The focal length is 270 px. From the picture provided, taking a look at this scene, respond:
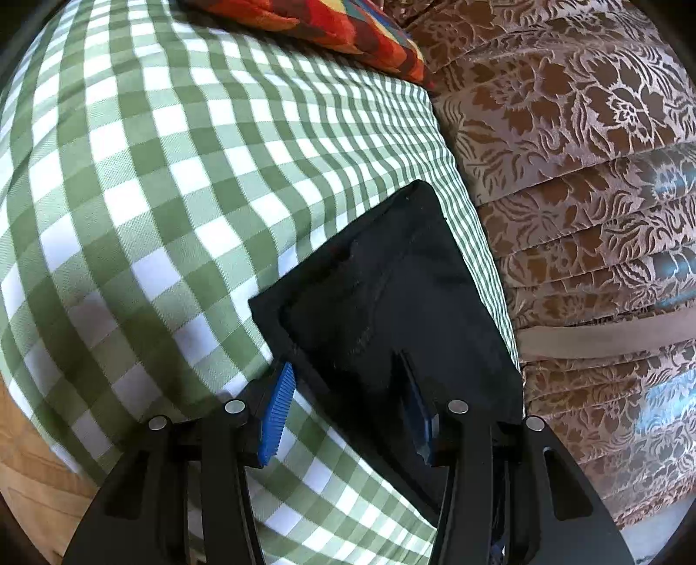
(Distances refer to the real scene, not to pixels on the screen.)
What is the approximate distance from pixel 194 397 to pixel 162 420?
0.026 meters

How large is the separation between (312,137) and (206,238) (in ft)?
0.366

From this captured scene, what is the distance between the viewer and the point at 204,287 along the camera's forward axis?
0.325ft

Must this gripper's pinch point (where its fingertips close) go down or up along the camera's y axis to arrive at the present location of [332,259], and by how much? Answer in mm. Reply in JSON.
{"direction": "up", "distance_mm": 53}

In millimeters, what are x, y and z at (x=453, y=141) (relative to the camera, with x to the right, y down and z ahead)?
(194, -273, 411)

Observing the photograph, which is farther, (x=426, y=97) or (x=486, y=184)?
(x=486, y=184)

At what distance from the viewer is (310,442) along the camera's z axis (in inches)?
4.82

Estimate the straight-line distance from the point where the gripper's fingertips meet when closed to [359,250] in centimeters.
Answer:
7.1

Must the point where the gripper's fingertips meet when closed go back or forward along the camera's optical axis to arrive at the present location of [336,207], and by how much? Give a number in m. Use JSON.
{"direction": "forward", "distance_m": 0.036}

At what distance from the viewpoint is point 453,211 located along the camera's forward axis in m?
0.347

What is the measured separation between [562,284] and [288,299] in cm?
51.7

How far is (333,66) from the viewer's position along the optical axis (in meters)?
0.202

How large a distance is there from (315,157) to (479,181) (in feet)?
1.275

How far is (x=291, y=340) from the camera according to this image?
12.3 centimetres

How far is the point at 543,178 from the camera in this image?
33.0 cm

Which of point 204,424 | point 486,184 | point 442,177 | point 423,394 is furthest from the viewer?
point 486,184

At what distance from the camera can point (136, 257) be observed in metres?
0.078

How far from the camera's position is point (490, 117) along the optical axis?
0.330 metres

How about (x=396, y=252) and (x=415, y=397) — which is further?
(x=396, y=252)

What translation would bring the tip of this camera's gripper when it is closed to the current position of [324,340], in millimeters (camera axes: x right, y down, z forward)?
(-12, -10, 3)

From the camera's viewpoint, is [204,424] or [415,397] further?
[415,397]

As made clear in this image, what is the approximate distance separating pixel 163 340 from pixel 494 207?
523 millimetres

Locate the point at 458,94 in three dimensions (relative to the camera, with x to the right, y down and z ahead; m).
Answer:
(0.195, -0.347, 0.353)

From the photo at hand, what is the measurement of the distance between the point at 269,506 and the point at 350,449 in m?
0.061

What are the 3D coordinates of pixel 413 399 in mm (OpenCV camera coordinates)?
(24, 39, 90)

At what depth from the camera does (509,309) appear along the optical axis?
52.7cm

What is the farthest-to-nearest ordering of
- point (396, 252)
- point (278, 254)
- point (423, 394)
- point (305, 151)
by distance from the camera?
point (396, 252), point (305, 151), point (278, 254), point (423, 394)
